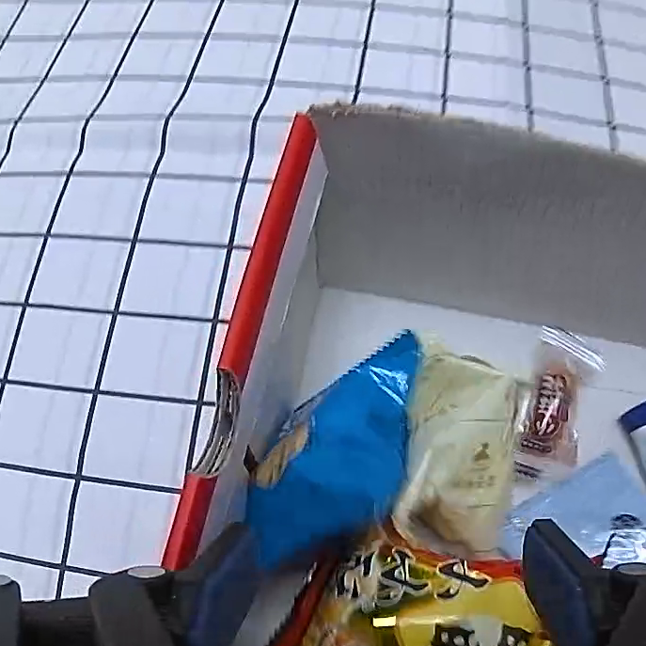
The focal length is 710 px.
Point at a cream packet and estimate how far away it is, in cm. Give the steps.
Location: (462, 449)
Edges: (442, 552), (477, 359)
Size in pixels = √((477 - 442)² + (552 - 359)²) = 196 px
True size ≈ 6.7 cm
Distance = focal length · true size / size in pixels = 710 · 6.7 / 196 = 24.3 cm
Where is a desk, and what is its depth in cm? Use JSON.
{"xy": [118, 213], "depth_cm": 32.0}
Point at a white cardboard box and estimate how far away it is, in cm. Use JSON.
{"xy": [636, 213], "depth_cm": 23.1}
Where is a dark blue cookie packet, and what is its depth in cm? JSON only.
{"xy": [335, 458], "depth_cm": 21.8}
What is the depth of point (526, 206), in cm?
23.9
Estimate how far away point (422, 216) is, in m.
0.253
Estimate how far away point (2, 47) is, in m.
0.368
